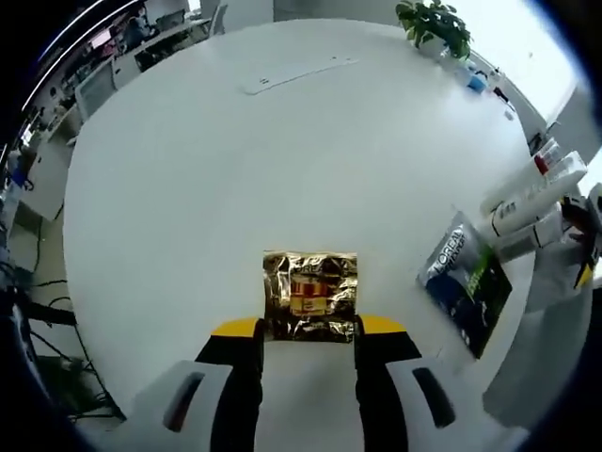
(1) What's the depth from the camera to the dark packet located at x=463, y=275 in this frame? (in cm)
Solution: 16.5 centimetres
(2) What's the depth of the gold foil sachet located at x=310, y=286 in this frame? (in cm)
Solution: 12.1 centimetres
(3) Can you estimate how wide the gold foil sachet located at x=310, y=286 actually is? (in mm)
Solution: 58 millimetres
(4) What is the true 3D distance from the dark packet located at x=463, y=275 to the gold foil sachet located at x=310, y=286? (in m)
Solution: 0.179 metres
